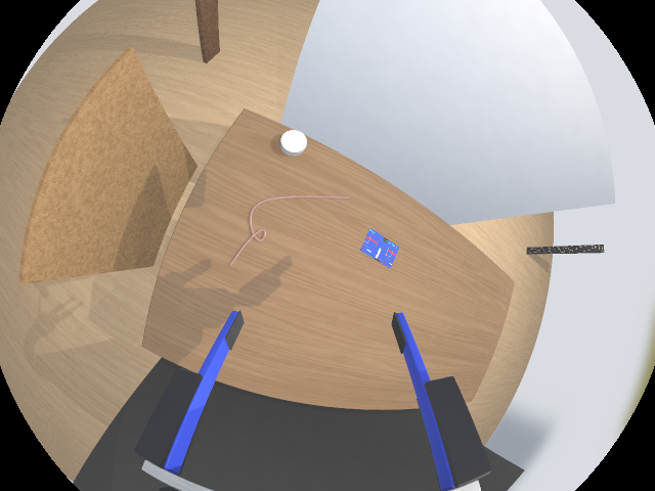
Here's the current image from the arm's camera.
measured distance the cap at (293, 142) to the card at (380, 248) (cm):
28.3
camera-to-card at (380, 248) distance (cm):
45.9
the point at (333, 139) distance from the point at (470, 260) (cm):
75.5
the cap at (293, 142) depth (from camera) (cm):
38.9
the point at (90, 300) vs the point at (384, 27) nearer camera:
point at (384, 27)
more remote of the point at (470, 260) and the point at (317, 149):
point at (470, 260)
